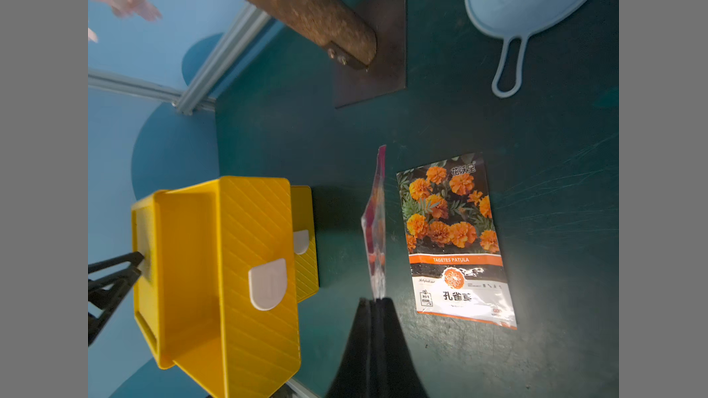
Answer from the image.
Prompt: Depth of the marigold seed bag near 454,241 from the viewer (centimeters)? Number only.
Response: 26.2

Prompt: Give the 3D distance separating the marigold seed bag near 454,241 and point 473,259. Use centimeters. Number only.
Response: 2.7

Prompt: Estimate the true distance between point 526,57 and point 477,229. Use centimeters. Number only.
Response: 17.1

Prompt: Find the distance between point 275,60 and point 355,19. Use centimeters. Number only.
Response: 30.2

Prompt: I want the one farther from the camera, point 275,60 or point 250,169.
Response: point 250,169

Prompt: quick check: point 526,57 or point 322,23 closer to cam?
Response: point 526,57

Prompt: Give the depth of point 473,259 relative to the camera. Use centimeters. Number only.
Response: 24.8

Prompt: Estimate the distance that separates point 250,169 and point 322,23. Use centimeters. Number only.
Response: 44.6

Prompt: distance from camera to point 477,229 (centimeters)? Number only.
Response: 24.6

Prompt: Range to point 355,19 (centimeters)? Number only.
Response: 28.5

